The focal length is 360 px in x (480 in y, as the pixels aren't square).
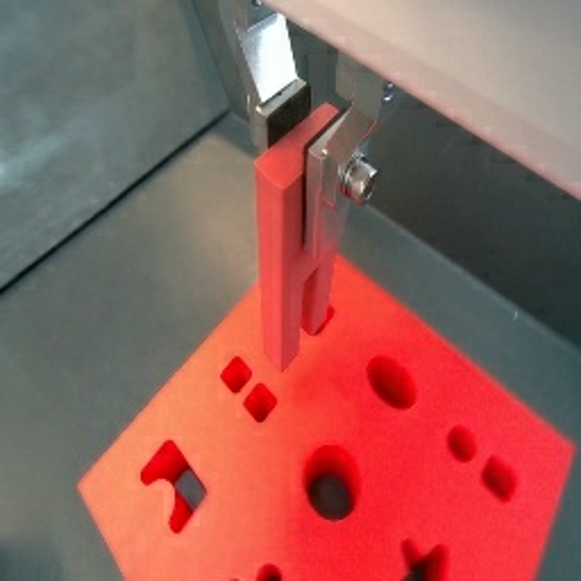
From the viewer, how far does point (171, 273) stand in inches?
14.75

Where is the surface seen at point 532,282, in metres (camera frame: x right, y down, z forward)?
(0.227, -0.005, 0.321)

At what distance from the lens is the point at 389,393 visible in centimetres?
28.0

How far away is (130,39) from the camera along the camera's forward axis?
442 mm

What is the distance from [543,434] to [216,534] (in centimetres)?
21.7

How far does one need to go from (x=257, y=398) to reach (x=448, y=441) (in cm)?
13.6

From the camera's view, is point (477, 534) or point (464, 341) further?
point (464, 341)

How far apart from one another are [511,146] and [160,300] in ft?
1.113

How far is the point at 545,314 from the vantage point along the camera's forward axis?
0.323 m

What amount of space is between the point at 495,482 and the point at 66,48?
52.9 cm

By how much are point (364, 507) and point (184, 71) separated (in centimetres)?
45.0

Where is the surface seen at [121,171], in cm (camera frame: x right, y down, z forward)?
(-19.8, -10.9, 42.9)

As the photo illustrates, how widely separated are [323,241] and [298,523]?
0.141 meters

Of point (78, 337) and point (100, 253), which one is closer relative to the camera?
point (78, 337)

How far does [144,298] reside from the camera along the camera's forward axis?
1.185 ft

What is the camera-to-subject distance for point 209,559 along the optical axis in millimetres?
207

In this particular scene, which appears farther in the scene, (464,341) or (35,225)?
(35,225)

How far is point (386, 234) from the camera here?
389mm

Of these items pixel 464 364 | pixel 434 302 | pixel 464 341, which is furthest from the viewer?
pixel 434 302

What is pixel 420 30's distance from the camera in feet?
0.222

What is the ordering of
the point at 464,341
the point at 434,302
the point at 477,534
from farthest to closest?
the point at 434,302, the point at 464,341, the point at 477,534

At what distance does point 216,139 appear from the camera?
0.479m

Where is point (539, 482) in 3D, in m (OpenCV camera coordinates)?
(0.159, 0.090, 0.219)
